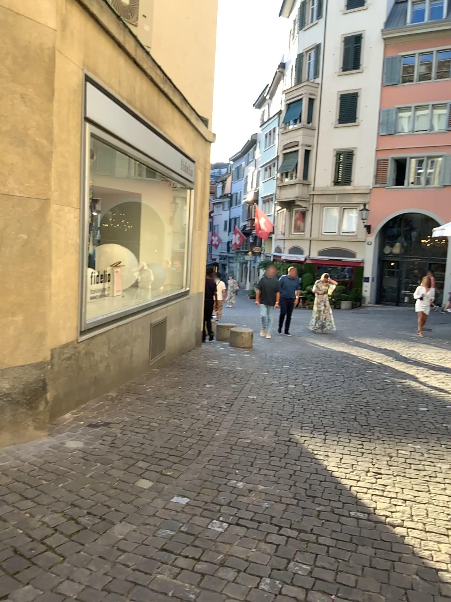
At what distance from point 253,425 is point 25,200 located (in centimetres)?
278

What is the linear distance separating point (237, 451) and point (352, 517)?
1.21 meters

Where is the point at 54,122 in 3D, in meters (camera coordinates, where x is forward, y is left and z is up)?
(3.71, 1.26, 1.27)

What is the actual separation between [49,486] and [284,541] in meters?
1.42

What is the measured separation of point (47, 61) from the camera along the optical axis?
356 centimetres

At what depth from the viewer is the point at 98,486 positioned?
3.11 metres

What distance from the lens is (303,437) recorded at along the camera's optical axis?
4453 mm

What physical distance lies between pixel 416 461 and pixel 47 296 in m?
3.16

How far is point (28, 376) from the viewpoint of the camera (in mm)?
3627

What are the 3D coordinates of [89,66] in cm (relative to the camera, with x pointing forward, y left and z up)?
(452, 122, 205)

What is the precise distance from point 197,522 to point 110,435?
148cm

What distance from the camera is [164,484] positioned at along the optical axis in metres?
3.26

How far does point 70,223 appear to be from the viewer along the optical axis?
14.1 feet

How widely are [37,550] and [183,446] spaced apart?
5.62 feet

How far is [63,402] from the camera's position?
439 cm

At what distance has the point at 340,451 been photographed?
13.6ft

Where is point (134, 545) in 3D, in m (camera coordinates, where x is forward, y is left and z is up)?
(2.50, 0.45, -1.25)

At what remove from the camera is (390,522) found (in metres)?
2.96
